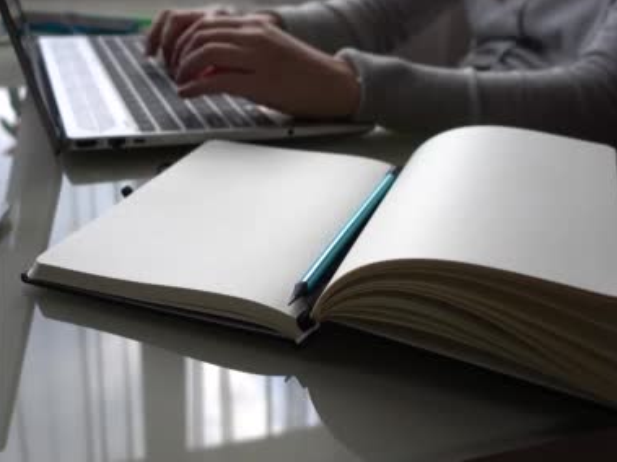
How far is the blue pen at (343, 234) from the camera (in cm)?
40.0
